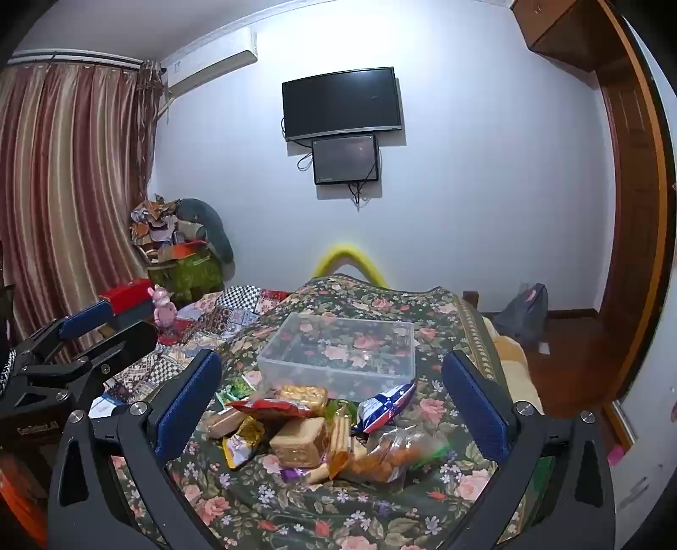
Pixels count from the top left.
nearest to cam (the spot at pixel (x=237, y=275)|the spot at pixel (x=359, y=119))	the spot at pixel (x=359, y=119)
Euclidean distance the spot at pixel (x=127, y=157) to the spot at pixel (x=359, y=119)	1.85 m
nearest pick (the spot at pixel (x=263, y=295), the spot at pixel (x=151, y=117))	the spot at pixel (x=263, y=295)
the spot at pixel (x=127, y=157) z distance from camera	1.49 m
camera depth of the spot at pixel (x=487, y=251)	1.50 m
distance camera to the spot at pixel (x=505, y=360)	0.45 m
